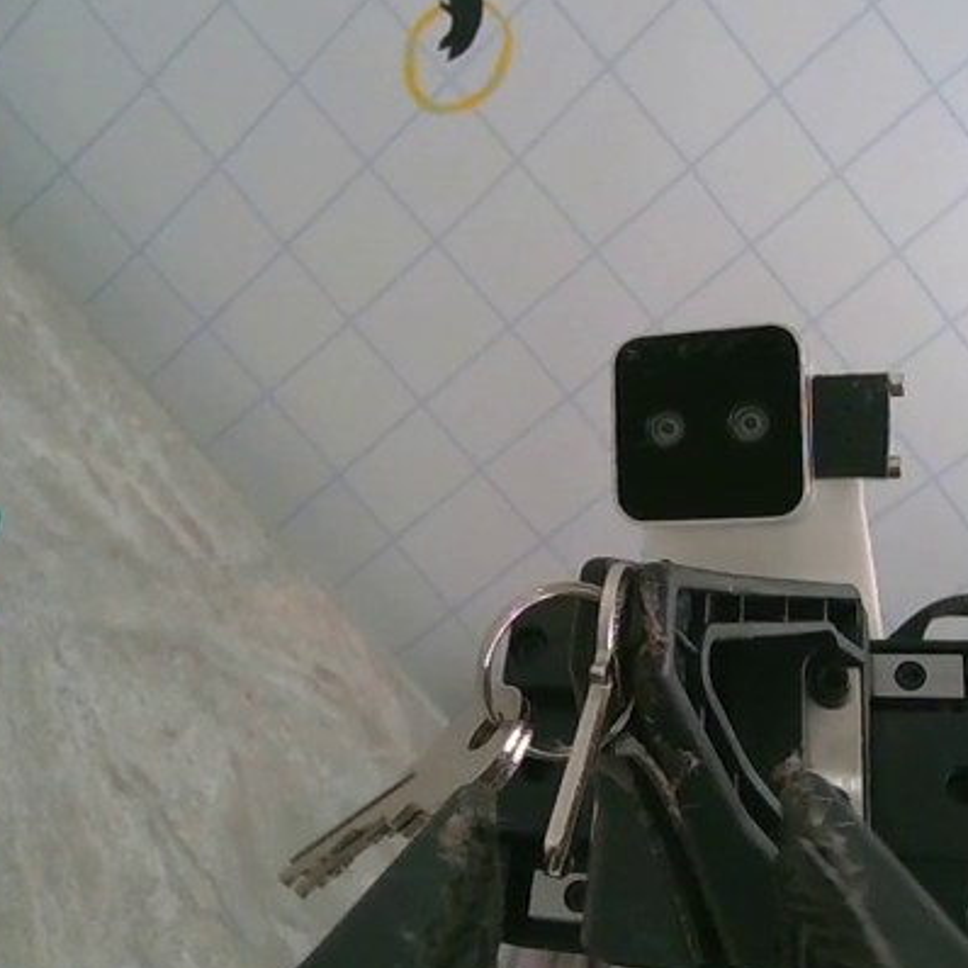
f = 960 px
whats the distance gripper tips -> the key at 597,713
0.6 in
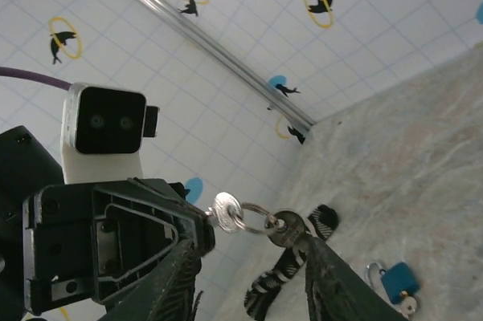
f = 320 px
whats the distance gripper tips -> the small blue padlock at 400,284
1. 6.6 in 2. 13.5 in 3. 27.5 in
2
